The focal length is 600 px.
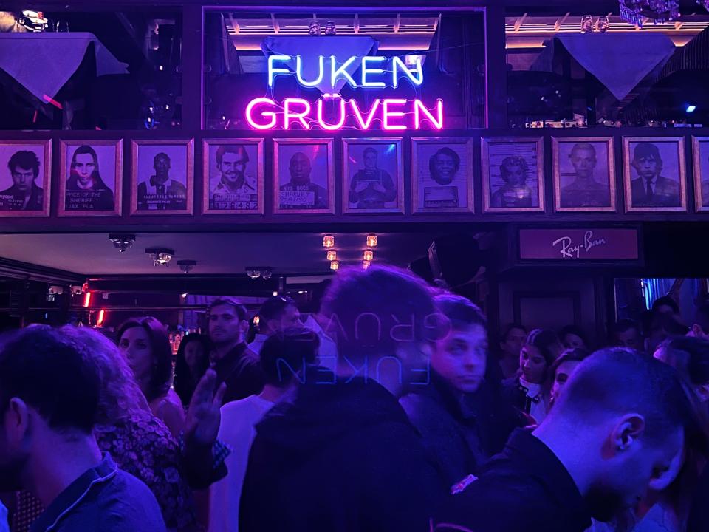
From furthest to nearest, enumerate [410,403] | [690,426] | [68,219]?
[68,219]
[410,403]
[690,426]

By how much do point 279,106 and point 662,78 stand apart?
5.23 m

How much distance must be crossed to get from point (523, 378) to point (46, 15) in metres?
7.84

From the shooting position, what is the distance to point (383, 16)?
9.28 m

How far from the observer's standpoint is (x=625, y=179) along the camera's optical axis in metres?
6.66

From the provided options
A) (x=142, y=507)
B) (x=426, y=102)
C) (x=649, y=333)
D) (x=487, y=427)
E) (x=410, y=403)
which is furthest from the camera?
(x=426, y=102)

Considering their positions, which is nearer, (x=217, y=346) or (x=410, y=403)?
(x=410, y=403)

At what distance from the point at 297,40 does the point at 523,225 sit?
4.05 metres

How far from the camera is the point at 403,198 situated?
6613 mm

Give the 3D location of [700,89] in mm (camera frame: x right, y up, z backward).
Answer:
(4499, 2300, -7758)

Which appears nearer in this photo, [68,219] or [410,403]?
[410,403]

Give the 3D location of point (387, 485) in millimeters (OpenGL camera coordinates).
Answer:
(80, -532, -1443)

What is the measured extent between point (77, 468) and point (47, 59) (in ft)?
23.7

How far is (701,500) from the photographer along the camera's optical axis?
1643 millimetres

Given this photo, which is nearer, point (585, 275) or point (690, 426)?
point (690, 426)

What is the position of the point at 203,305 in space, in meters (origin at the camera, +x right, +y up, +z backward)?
(-3.18, -0.83, -12.56)

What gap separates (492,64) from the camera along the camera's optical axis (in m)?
7.11

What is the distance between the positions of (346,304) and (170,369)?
1992 millimetres

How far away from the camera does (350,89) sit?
862cm

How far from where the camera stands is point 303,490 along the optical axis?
5.14 ft

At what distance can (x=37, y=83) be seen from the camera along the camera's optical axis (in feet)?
23.6

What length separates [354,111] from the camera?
24.6 feet

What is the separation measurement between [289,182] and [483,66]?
9.42ft
